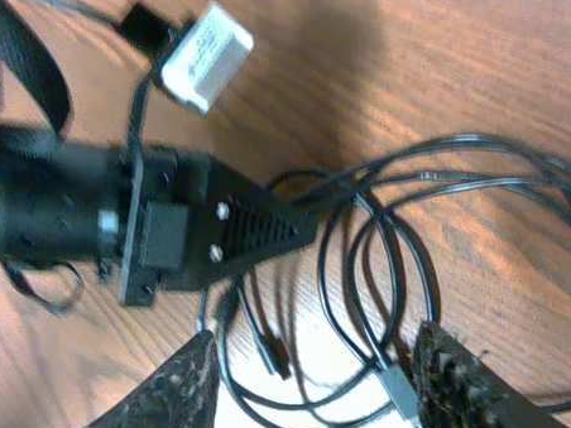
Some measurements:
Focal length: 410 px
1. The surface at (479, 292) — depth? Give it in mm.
Around 219 mm
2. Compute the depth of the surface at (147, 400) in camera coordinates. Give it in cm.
Around 6.4 cm
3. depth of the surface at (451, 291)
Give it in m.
Around 0.225 m
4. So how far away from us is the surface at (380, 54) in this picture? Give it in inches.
Around 10.5 in
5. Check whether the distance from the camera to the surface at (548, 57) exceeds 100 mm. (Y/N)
Y
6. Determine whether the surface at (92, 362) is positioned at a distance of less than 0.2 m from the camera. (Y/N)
N
